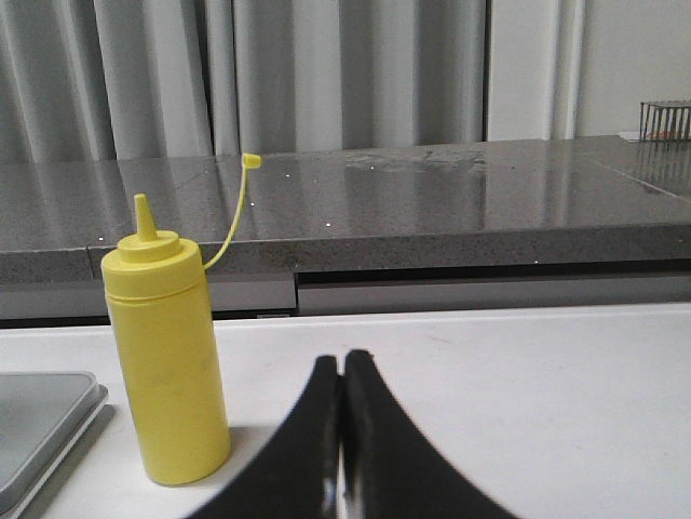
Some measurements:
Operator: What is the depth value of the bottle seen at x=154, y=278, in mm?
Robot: 327 millimetres
